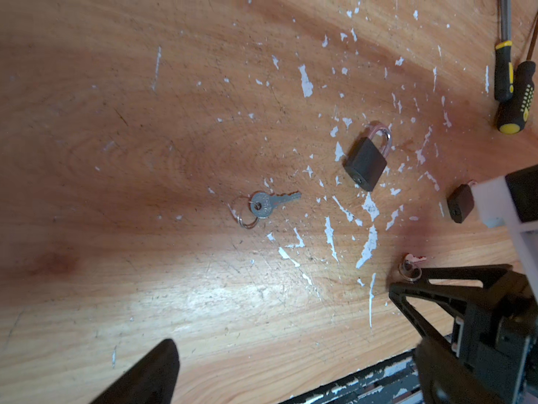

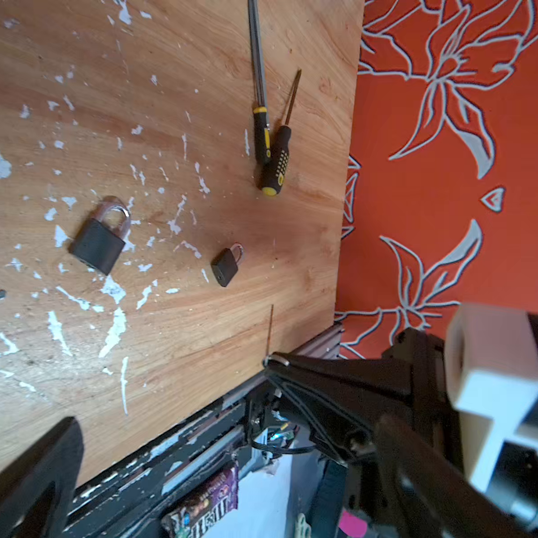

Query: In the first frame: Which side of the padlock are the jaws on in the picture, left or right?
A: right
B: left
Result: B
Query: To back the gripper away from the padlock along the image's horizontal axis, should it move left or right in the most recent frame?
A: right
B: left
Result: A
